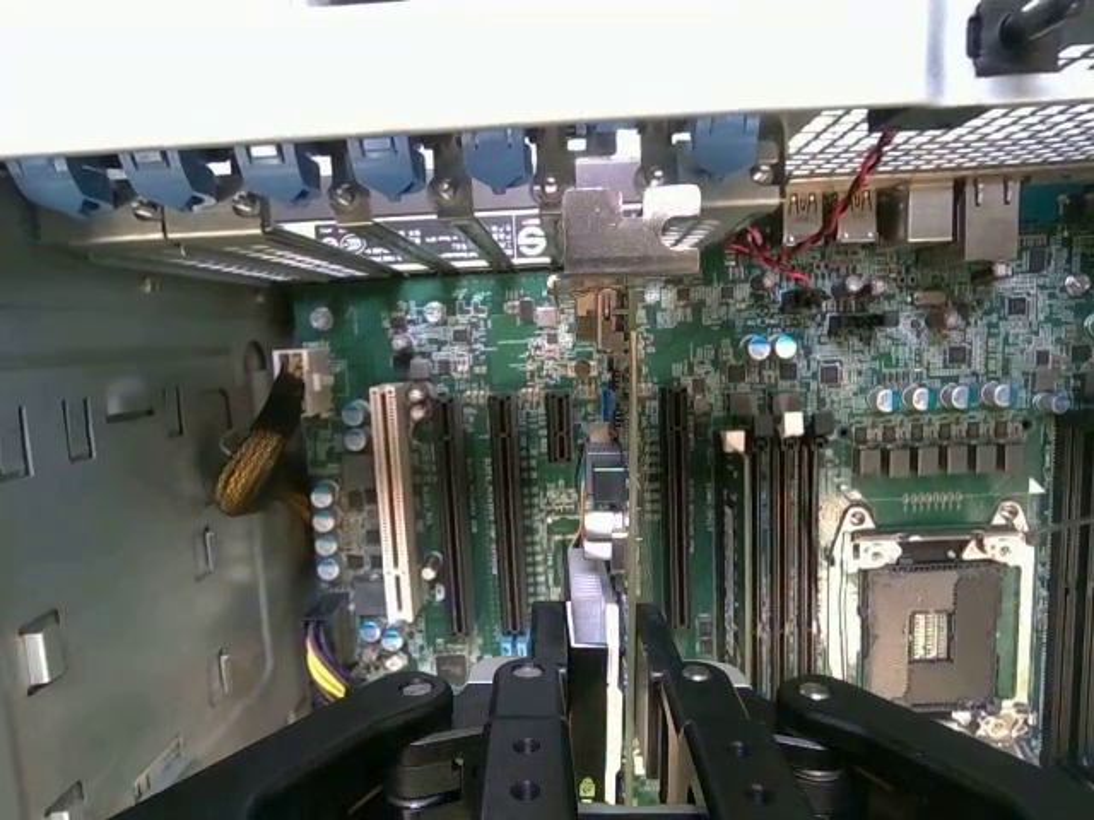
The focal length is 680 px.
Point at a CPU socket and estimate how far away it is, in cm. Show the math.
Location: (932, 622)
Opposite edges: (824, 609), (1031, 609)
Size in pixels = 1031 - 824 = 207 px
Actual size ≈ 7.7 cm
Depth = focal length · actual size / size in pixels = 680 · 7.7 / 207 = 25.3 cm
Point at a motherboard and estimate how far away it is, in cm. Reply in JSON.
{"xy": [821, 344], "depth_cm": 24.0}
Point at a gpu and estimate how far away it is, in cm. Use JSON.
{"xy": [614, 497], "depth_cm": 14.7}
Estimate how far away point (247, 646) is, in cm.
21.5
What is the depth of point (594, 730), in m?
0.13
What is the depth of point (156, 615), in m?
0.17
